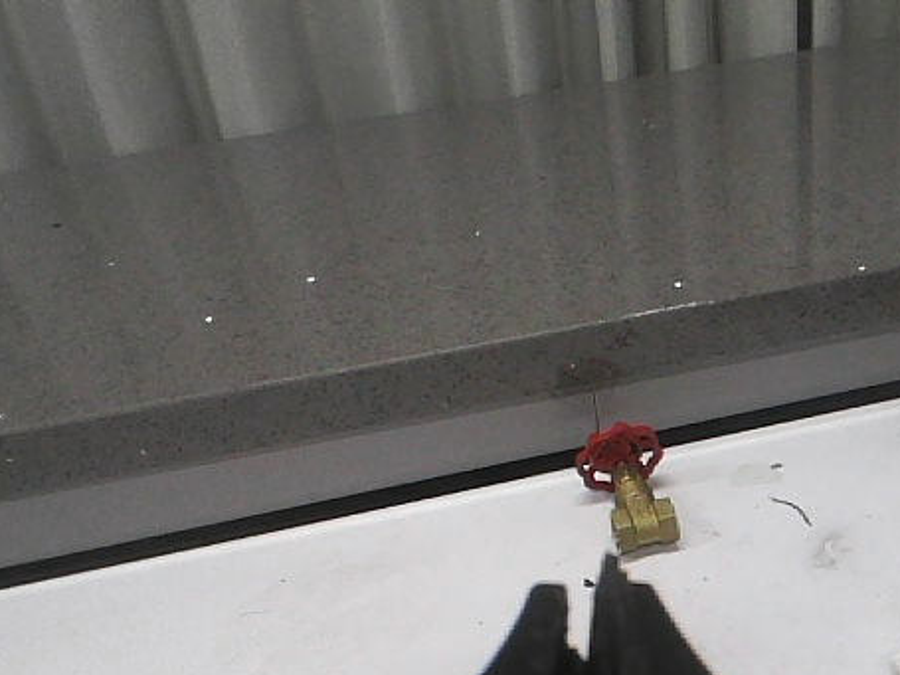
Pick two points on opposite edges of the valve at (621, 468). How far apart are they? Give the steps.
Physical span ~ 7.2 cm
Opposite edges: (612, 425), (639, 547)
Span in the image = sqrt((639 - 612)**2 + (547 - 425)**2) = 125 px
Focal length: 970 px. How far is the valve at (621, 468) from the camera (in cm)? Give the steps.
Distance = focal length * physical span / span in the image = 970 * 7.2 / 125 = 55.9 cm
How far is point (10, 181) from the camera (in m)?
1.016
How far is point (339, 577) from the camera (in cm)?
54.1
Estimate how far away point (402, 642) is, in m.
0.491
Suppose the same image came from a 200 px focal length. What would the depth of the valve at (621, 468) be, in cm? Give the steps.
Distance = focal length * physical span / span in the image = 200 * 7.2 / 125 = 11.5 cm
